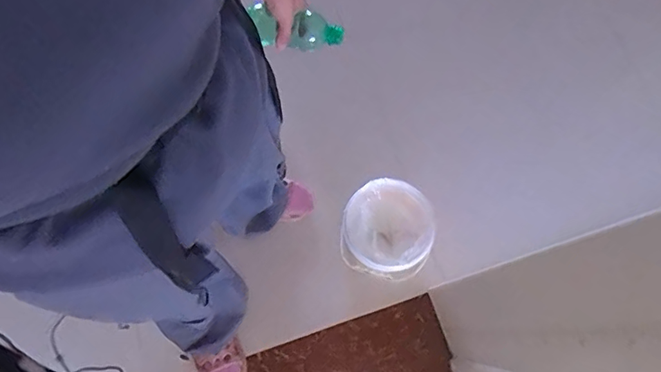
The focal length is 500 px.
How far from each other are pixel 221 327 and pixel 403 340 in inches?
18.02

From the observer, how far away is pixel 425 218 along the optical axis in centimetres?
124.2

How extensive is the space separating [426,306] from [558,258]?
689mm

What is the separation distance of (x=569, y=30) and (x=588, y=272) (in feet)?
5.038

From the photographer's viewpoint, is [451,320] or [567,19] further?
[567,19]

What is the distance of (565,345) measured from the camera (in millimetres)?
669

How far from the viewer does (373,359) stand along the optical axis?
1270 mm

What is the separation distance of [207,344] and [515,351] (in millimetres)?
709

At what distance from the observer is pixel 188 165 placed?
39.5 cm

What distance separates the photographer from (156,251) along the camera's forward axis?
1.378 ft

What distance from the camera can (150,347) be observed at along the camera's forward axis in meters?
1.246

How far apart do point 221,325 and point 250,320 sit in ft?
0.537

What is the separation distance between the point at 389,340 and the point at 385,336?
0.014 m

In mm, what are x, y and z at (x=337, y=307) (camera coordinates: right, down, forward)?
(18, 314, 1298)

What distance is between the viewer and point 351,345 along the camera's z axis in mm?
1283

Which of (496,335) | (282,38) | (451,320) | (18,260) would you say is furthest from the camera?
(451,320)

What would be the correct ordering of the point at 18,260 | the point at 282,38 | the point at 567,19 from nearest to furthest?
the point at 18,260 → the point at 282,38 → the point at 567,19

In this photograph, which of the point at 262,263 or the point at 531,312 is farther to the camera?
the point at 262,263

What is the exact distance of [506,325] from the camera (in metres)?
0.839

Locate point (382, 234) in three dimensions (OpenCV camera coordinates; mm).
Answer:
(138, 129, 1336)

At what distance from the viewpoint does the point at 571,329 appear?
2.138ft

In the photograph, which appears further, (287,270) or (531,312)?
(287,270)

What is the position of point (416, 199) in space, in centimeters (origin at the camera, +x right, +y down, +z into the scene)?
(21.0, 3.4, 123.8)
